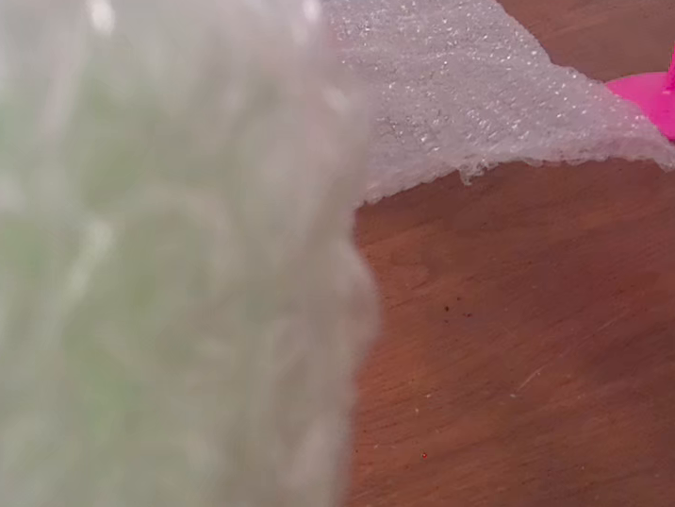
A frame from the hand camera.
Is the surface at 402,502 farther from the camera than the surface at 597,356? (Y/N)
N.
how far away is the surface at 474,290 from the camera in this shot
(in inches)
10.4 in.
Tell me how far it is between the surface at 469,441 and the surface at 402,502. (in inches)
1.2 in.
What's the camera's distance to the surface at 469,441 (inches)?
8.2 in.
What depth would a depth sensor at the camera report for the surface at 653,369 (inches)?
9.0 in.
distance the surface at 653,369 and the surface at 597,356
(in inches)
0.6 in.
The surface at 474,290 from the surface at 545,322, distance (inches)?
1.1 in.
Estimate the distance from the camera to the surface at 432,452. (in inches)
8.0 in.
